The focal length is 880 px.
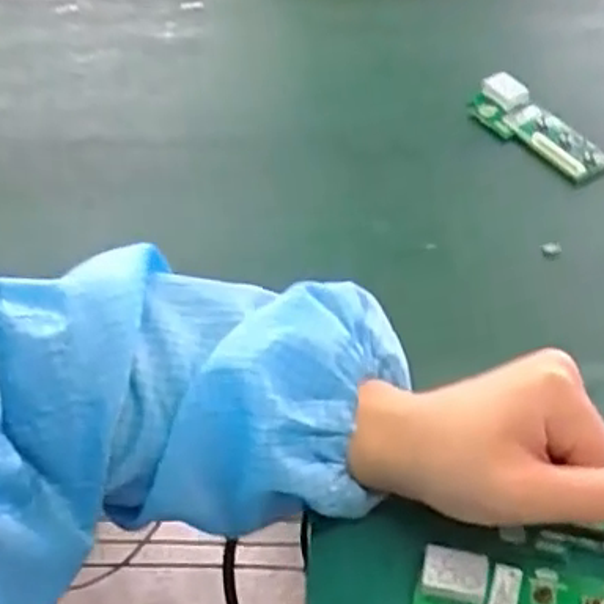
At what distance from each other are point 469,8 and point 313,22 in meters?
0.11

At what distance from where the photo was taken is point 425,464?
337 mm

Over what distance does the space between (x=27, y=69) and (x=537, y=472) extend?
482 millimetres

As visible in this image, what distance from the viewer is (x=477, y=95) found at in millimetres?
579

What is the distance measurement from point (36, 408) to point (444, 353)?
0.21 metres

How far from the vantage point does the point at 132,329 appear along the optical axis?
363 millimetres

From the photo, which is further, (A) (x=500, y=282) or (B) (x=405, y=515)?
(A) (x=500, y=282)

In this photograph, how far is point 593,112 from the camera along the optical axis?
548 millimetres

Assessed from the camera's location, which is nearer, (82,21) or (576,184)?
(576,184)

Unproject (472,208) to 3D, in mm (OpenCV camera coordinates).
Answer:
(99, -54, 511)

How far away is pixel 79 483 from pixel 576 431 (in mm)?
199

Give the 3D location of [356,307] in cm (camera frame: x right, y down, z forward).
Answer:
(2.5, 0.3, 40.0)

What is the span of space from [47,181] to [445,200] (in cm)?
24.7

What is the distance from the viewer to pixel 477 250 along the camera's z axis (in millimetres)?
481

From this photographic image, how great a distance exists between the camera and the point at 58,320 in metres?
0.35

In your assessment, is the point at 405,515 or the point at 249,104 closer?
the point at 405,515

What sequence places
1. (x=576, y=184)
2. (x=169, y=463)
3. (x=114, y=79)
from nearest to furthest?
(x=169, y=463), (x=576, y=184), (x=114, y=79)

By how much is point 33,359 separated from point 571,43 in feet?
1.43

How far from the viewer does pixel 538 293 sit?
0.47 m

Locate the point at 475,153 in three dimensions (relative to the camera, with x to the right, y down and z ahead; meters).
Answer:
(0.109, -0.093, 0.550)

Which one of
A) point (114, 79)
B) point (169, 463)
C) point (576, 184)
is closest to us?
point (169, 463)

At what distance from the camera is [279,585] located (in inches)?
29.07

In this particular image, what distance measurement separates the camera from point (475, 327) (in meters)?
0.46
